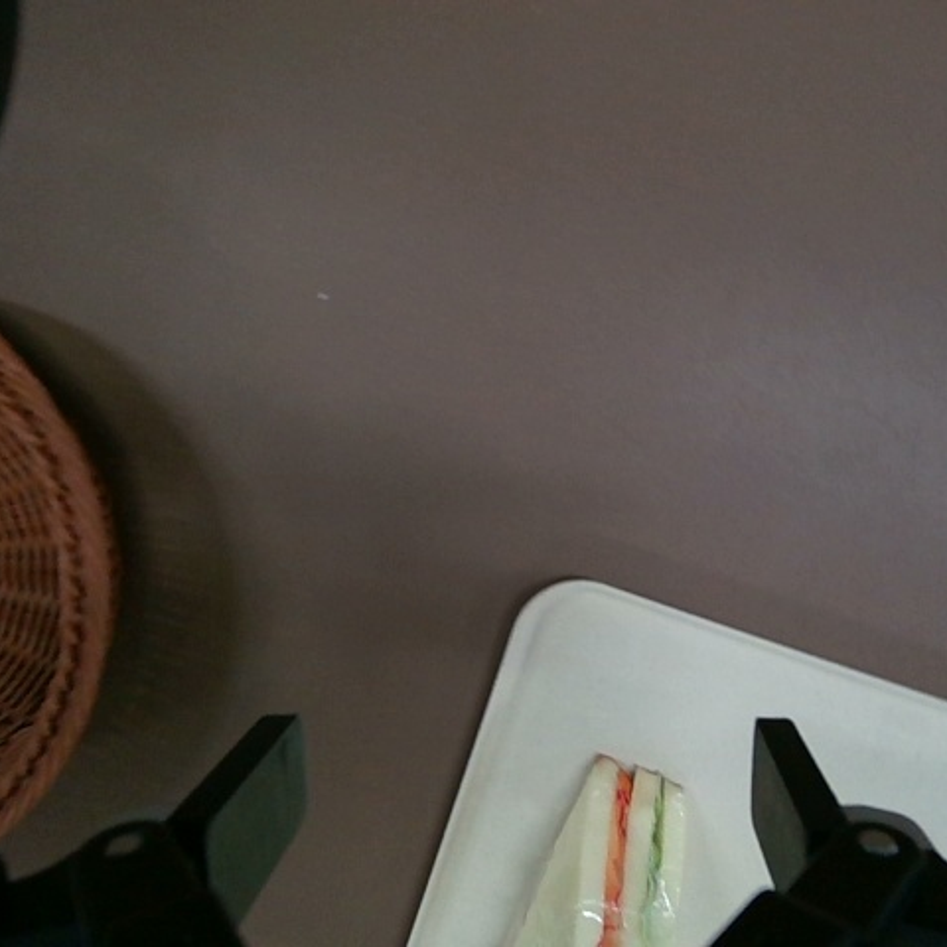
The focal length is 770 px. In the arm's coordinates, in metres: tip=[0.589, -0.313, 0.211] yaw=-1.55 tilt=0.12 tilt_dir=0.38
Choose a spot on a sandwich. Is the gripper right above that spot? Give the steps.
Sandwich: pixel (616, 859)
Where the gripper would land: (582, 570)
Offset right in the image ≈ 0.014 m
Offset up in the image ≈ -0.132 m
Image right, in the arm's axes = (cos(yaw), sin(yaw)) = (cos(-1.55), sin(-1.55)) = (0.021, -1.000)
Image up, in the arm's axes = (-sin(yaw), cos(yaw)) = (1.000, 0.021)
Move = offset right * image right + offset up * image up = 0.014 * (0.021, -1.000) + (-0.132) * (1.000, 0.021) = (-0.132, -0.017) m
Target = tip + move = (0.589, -0.313) + (-0.132, -0.017) = (0.457, -0.330) m
Distance to move = sqrt((-0.132)^2 + (-0.017)^2) = 0.133 m
Lined up (within 0.02 m)? 0.133 >= 0.02, so no
